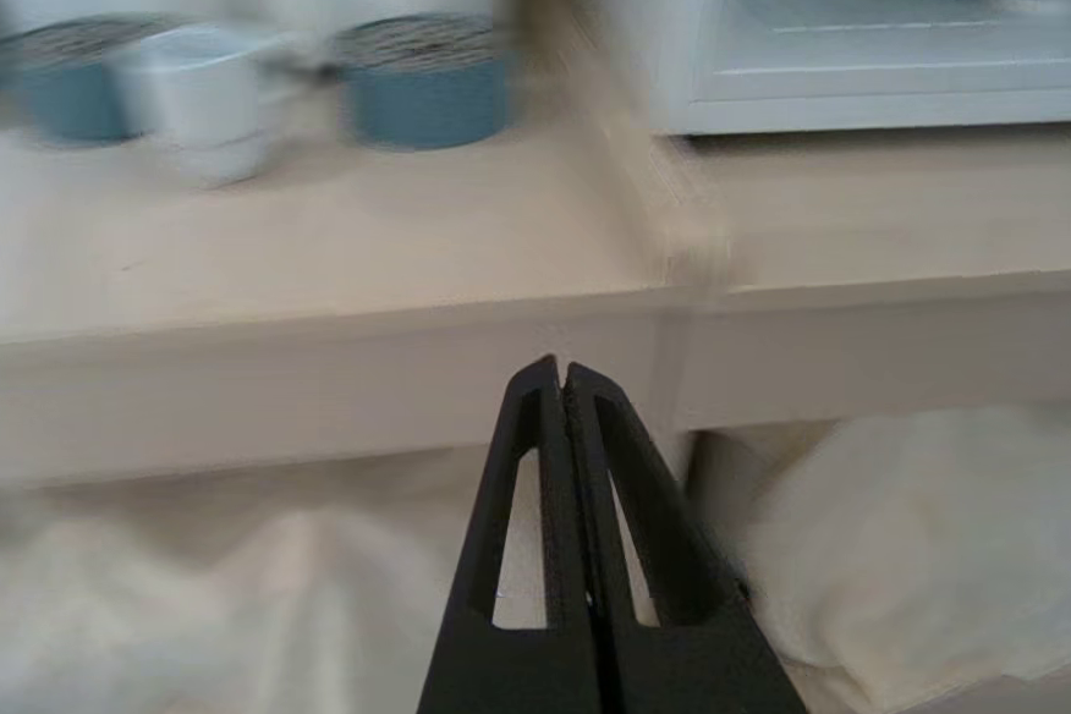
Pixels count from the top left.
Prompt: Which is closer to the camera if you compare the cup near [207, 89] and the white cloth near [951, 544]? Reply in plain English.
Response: The cup is nearer the lens.

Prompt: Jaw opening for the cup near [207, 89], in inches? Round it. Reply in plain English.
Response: Around 4 in, I'd say.

